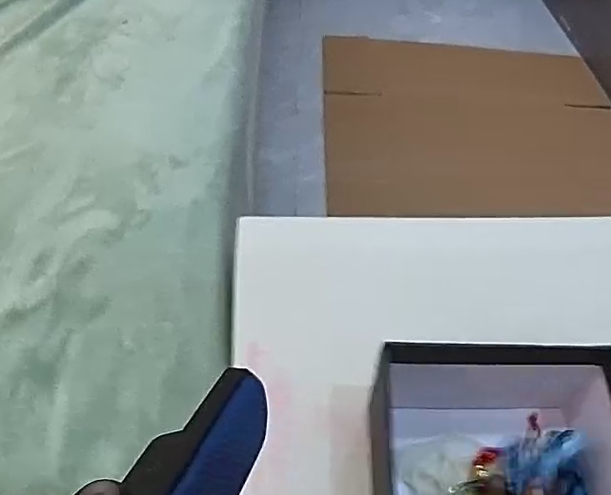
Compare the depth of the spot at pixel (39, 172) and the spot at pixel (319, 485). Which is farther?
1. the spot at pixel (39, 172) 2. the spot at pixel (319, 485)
1. the spot at pixel (39, 172)

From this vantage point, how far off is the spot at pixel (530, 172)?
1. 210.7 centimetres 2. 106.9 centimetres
2. 106.9 centimetres

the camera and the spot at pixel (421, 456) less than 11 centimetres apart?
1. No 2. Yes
1. No

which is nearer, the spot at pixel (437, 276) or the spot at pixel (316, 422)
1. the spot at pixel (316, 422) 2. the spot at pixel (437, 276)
1. the spot at pixel (316, 422)

